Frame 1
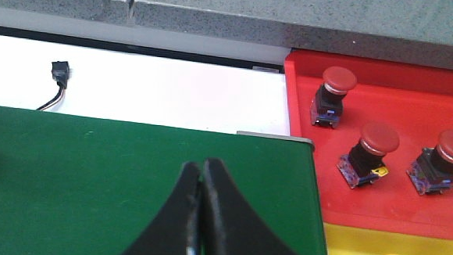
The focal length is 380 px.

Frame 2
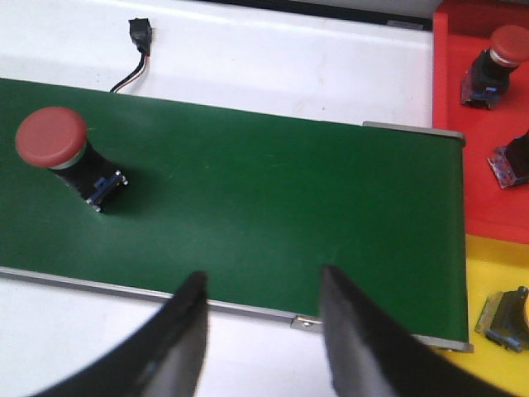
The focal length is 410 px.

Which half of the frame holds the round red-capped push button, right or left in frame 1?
Right.
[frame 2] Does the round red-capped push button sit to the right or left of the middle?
Left.
